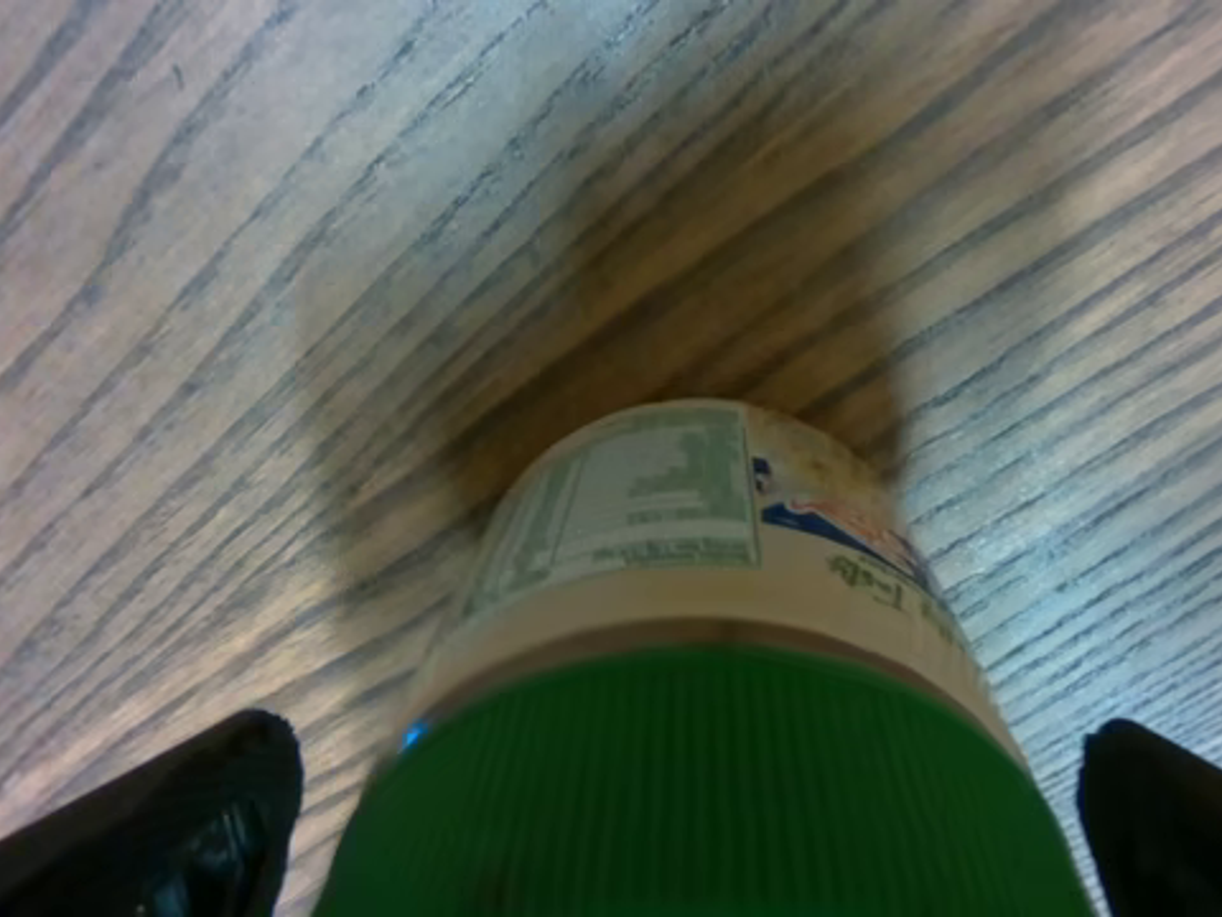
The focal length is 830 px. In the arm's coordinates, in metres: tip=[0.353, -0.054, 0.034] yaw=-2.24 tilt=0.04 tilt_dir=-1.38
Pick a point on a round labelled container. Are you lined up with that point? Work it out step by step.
Round labelled container: at (706, 734)
Going straight down, the gripper lands at: (690, 572)
Offset right in the picture: about 0.001 m
Offset up in the picture: about 0.023 m (measured parallel to the ground, though from here the point appears below the landing spot)
Picture right, in the arm's axes = (cos(yaw), sin(yaw)) = (cos(-2.24), sin(-2.24)) = (-0.620, -0.784)
Picture up, in the arm's axes = (-sin(yaw), cos(yaw)) = (0.784, -0.620)
Move = offset right * picture right + offset up * picture up = 0.001 * (-0.620, -0.784) + 0.023 * (0.784, -0.620) = (0.017, -0.015) m
Goal = tip + move = (0.353, -0.054) + (0.017, -0.015) = (0.370, -0.069) m
Distance to move = sqrt(0.017^2 + (-0.015)^2) = 0.023 m
Lined up (within 0.02 m)? 0.023 >= 0.02, so no
